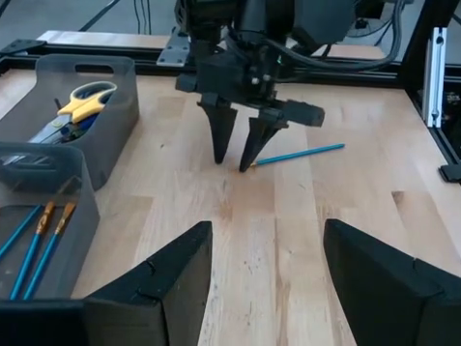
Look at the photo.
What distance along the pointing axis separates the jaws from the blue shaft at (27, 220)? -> 198 millimetres
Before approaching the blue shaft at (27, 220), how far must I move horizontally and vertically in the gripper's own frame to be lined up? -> 235 millimetres to the left and 104 millimetres down
